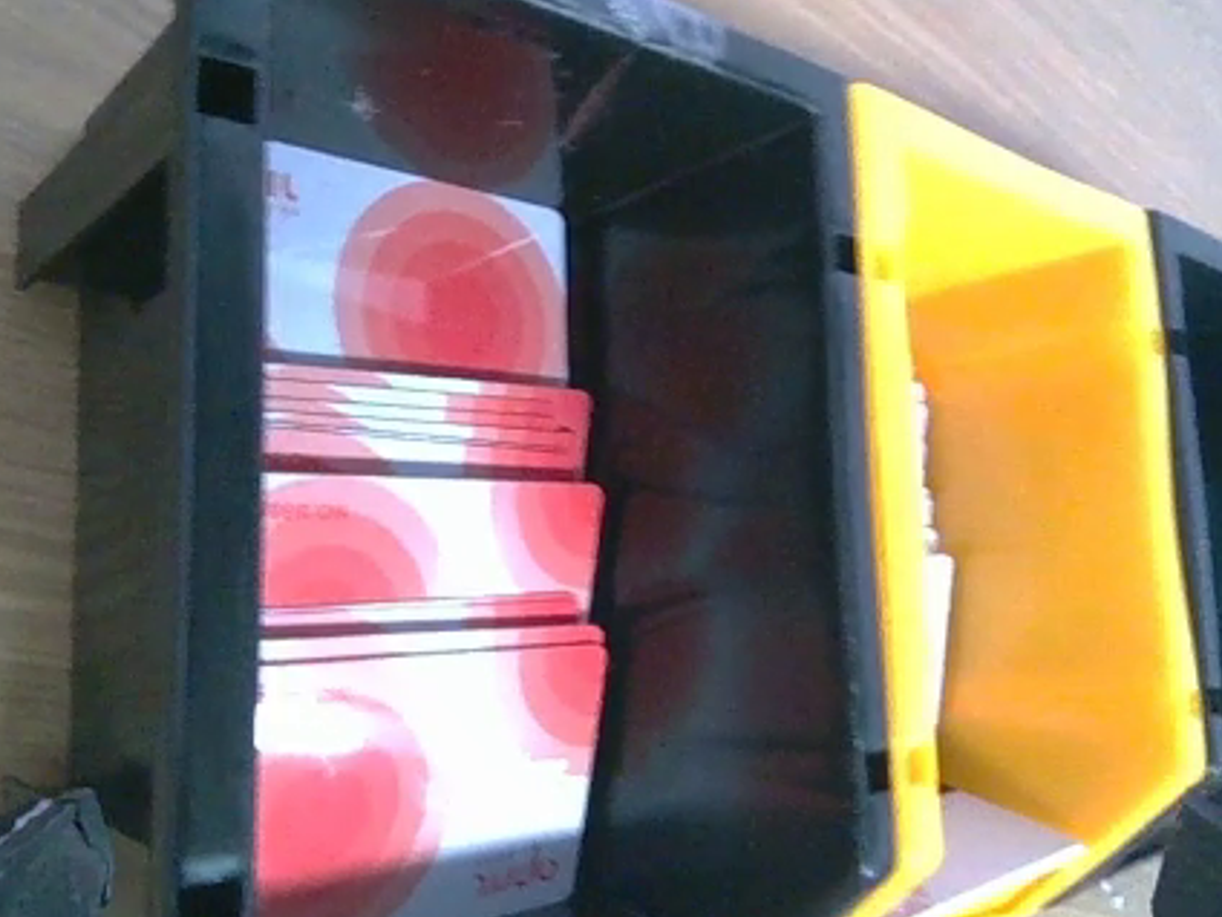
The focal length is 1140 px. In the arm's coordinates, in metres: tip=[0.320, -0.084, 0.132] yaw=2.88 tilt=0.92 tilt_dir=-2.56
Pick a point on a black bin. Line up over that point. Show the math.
Black bin: at (742, 829)
Going straight down, the gripper lands at: (138, 777)
Offset right in the picture ≈ 0.088 m
Offset up in the picture ≈ -0.011 m
Picture right, in the arm's axes = (cos(yaw), sin(yaw)) = (cos(2.88), sin(2.88)) = (-0.966, 0.259)
Picture up, in the arm's axes = (-sin(yaw), cos(yaw)) = (-0.259, -0.966)
Move = offset right × picture right + offset up × picture up = 0.088 × (-0.966, 0.259) + (-0.011) × (-0.259, -0.966) = (-0.082, 0.033) m
Goal = tip + move = (0.320, -0.084) + (-0.082, 0.033) = (0.238, -0.051) m
Length of the move = √((-0.082)² + 0.033²) = 0.088 m
Lined up before moving (within 0.02 m)? 0.088 ≥ 0.02, so no
